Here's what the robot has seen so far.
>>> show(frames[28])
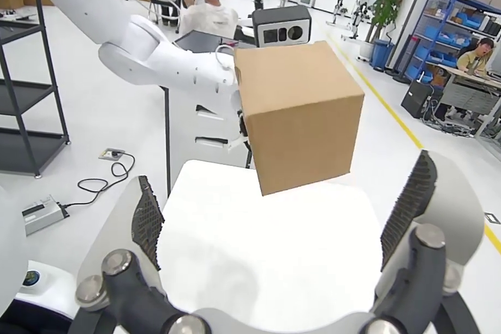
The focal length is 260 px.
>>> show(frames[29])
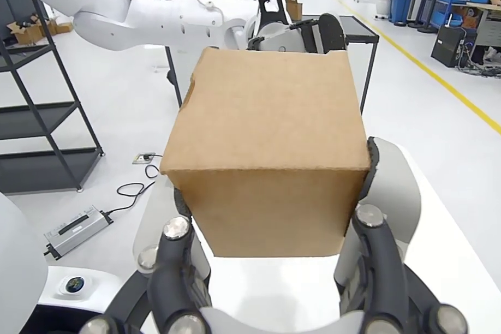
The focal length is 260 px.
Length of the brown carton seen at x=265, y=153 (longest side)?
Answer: About 11.4 centimeters.
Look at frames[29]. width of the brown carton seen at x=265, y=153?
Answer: About 7.8 centimeters.
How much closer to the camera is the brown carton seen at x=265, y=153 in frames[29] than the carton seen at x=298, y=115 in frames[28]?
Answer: 7.7 centimeters.
